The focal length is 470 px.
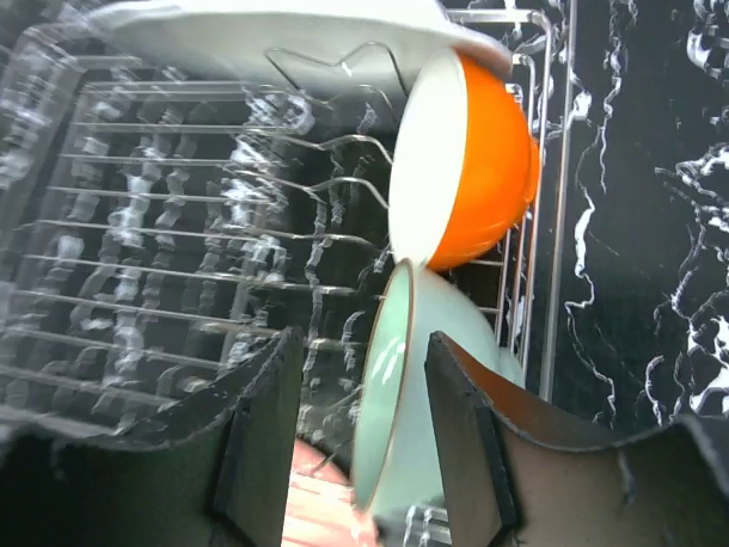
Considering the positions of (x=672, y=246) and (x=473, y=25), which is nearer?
(x=672, y=246)

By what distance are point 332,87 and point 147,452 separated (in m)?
0.337

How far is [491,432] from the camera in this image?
0.073 meters

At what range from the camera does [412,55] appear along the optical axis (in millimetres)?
269

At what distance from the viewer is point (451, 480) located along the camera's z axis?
10.6cm

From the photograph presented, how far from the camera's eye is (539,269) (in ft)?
1.016

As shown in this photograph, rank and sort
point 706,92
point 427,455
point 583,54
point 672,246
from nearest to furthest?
point 427,455, point 672,246, point 706,92, point 583,54

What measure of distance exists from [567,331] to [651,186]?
0.115 m

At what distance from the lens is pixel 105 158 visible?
16.55 inches

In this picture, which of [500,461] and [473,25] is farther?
[473,25]

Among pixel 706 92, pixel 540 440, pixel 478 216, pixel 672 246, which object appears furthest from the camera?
pixel 706 92

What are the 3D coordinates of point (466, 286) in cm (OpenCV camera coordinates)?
(6.9, 0.9, 31.6)

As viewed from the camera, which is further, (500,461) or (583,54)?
(583,54)

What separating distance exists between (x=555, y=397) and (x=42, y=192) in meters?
0.459

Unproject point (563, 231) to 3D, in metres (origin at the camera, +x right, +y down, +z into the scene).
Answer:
(0.134, -0.028, 0.313)

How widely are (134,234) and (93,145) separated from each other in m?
0.111

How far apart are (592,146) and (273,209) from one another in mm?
238

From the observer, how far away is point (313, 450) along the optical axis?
11.86 inches

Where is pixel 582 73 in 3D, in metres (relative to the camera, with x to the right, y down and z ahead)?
(0.162, -0.148, 0.346)

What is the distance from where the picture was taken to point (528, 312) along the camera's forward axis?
30.3 centimetres

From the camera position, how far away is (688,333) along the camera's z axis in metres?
0.279

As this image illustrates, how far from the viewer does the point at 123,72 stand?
17.65 inches

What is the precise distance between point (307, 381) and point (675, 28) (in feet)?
1.209
